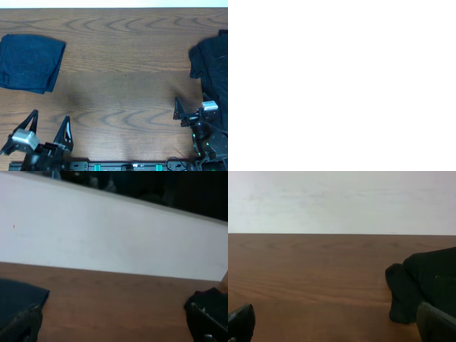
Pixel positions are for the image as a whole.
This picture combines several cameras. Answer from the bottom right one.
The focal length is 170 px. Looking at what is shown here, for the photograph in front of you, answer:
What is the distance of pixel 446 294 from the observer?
290 mm

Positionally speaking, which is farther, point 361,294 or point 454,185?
point 454,185

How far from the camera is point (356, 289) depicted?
360 millimetres

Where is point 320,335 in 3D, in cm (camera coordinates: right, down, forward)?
(-3.6, 12.9, 26.8)

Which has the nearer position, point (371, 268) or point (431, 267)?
point (431, 267)

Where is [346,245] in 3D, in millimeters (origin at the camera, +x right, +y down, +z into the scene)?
(14, -35, 538)

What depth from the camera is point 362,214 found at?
1.852 ft

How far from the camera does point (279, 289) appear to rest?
0.364 meters

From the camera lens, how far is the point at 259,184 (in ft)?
1.815

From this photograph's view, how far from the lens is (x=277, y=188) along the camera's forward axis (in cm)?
55.2

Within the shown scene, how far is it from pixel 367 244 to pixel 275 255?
293 millimetres

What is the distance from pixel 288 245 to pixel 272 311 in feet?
0.955

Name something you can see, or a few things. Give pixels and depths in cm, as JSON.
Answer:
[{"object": "black clothes", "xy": [448, 282], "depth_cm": 30.5}, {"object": "white wall", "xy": [336, 196], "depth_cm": 54.5}]

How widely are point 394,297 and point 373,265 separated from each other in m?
0.127

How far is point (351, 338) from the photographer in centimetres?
26.2

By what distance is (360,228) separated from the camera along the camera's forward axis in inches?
23.26

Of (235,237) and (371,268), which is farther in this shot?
(235,237)

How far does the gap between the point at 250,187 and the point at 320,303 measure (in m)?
0.497
